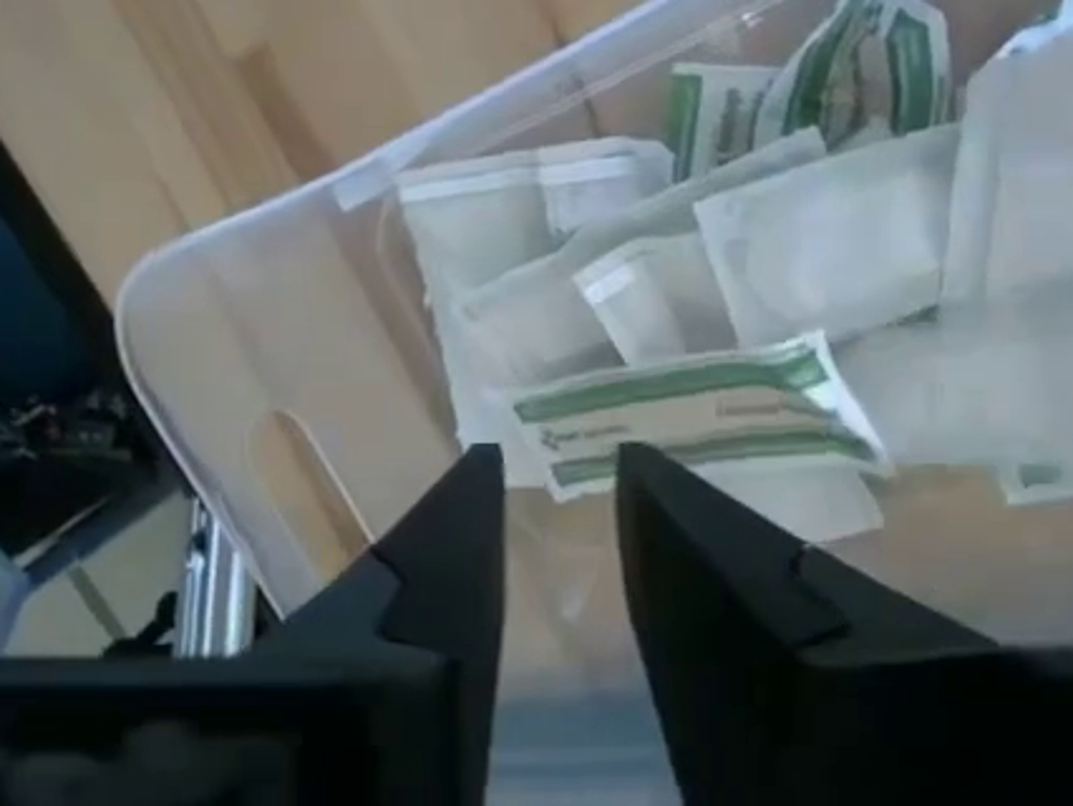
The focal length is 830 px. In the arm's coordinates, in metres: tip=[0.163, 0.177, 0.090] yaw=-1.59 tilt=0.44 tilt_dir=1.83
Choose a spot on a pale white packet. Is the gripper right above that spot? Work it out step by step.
Pale white packet: pixel (651, 293)
Where the gripper would land: (706, 282)
Offset right in the image ≈ -0.013 m
Offset up in the image ≈ -0.006 m
Image right, in the arm's axes = (cos(yaw), sin(yaw)) = (cos(-1.59), sin(-1.59)) = (-0.019, -1.000)
Image up, in the arm's axes = (-sin(yaw), cos(yaw)) = (1.000, -0.019)
Move = offset right · image right + offset up · image up = -0.013 · (-0.019, -1.000) + (-0.006) · (1.000, -0.019) = (-0.006, 0.013) m
Goal = tip + move = (0.163, 0.177) + (-0.006, 0.013) = (0.157, 0.190) m
Length of the move = √((-0.006)² + 0.013²) = 0.014 m
Lined up (within 0.02 m)? 0.014 < 0.02, so yes
